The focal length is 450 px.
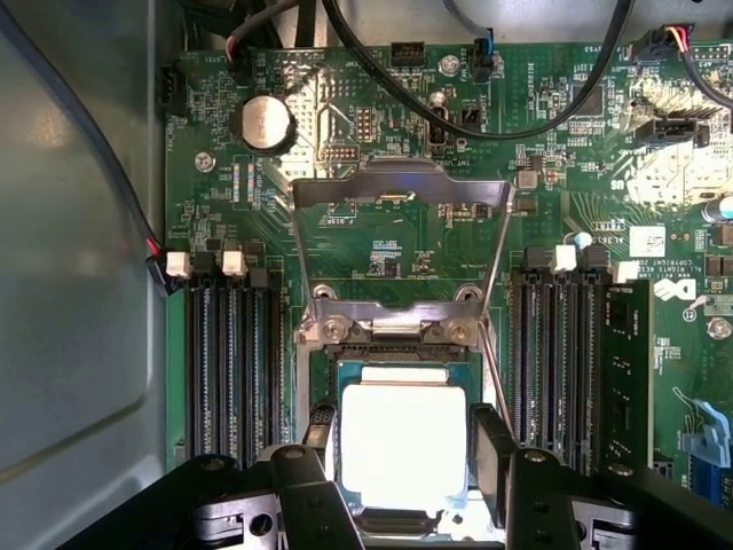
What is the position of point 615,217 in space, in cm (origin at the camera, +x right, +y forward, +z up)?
(9.4, 16.9, 2.4)

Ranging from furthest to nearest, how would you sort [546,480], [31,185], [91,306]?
[91,306], [31,185], [546,480]

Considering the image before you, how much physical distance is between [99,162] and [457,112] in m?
0.125

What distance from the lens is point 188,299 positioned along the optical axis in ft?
0.564

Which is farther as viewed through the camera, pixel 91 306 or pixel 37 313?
pixel 91 306

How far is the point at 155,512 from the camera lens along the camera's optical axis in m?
0.079

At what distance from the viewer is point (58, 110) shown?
0.123m

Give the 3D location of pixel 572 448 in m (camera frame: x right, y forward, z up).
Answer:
(0.077, 0.167, -0.063)

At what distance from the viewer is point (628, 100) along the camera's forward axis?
0.168 metres

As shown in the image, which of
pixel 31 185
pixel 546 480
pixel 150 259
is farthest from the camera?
pixel 150 259

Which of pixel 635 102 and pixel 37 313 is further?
pixel 635 102

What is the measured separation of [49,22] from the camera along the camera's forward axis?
4.70 inches

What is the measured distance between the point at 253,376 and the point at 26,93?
112 millimetres

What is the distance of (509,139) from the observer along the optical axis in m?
0.153

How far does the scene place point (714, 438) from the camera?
155 mm

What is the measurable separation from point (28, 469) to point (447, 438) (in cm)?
11.5

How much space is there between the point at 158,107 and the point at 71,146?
52 mm

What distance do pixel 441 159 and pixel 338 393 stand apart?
95 millimetres

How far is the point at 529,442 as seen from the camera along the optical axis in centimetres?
16.9

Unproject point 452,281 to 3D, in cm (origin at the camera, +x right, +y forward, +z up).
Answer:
(3.3, 17.2, 0.0)

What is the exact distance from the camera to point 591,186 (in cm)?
16.9

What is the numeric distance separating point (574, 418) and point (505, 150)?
10.4 centimetres
